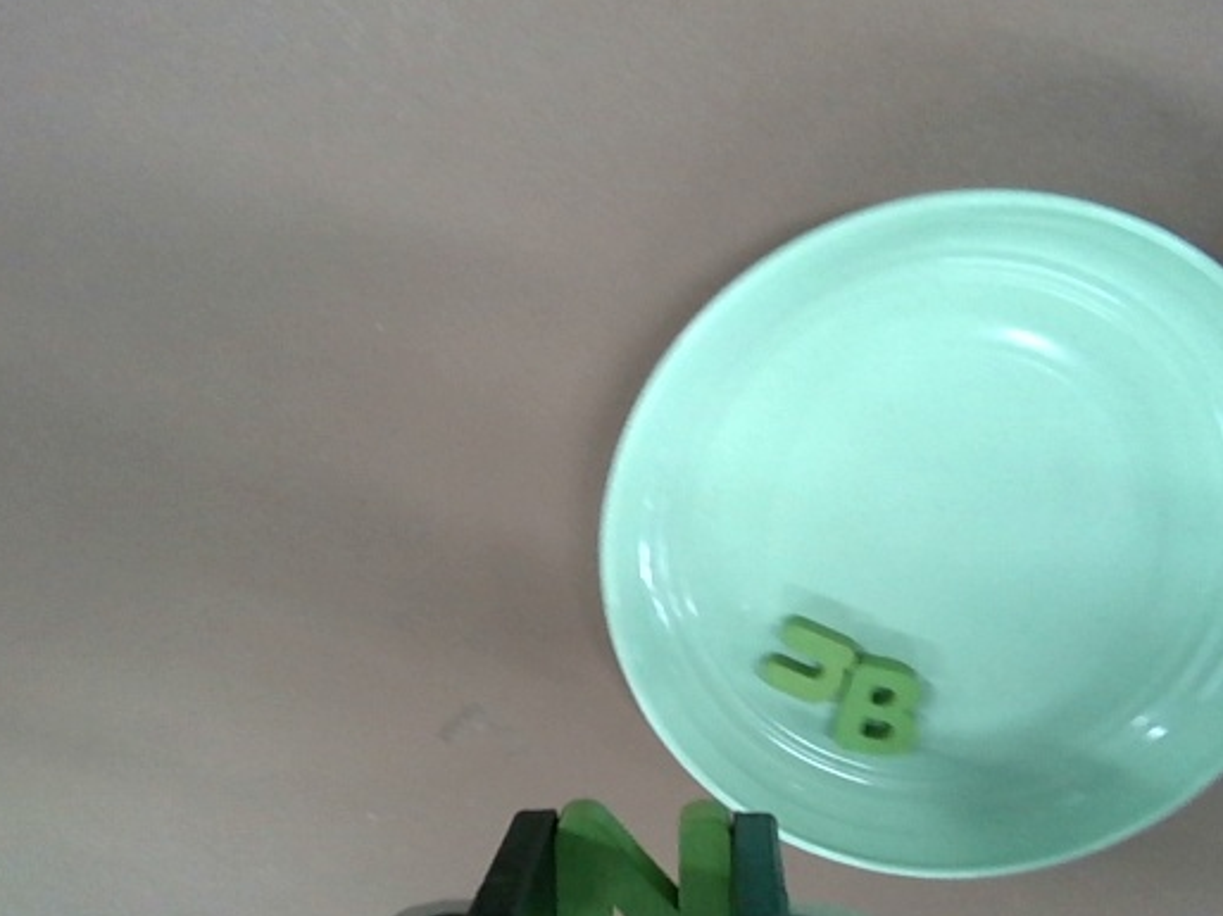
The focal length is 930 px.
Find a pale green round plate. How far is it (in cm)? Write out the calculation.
Position in the image: (991, 434)
Opposite edges: (970, 193), (970, 874)
Size in pixels = 874 − 193 = 681 px
True size ≈ 19.7 cm
Depth = focal length × true size ÷ size in pixels = 930 × 19.7 ÷ 681 = 26.9 cm
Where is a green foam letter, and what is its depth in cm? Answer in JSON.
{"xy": [605, 874], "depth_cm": 14.9}
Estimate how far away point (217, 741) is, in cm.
32.3
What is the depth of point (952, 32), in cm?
23.7
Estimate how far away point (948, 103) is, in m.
0.242
